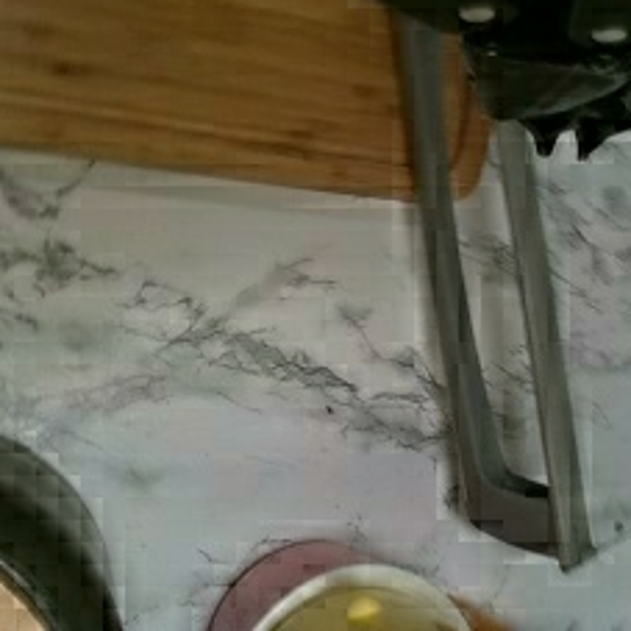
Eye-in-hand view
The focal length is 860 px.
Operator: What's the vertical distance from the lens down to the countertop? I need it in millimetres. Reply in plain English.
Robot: The camera is 424 millimetres above the countertop.
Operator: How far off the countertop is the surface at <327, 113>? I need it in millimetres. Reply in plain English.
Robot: The surface at <327, 113> is 18 millimetres above the countertop.
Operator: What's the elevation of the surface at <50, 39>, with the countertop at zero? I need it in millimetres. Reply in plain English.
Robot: Measured up from the countertop, the surface at <50, 39> is at 18 millimetres.
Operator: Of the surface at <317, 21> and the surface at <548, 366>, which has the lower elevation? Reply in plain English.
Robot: The one that's lower is the surface at <317, 21>.
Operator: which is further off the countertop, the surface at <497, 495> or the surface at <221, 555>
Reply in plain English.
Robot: Of the surface at <497, 495> and the surface at <221, 555>, the surface at <497, 495> is higher.
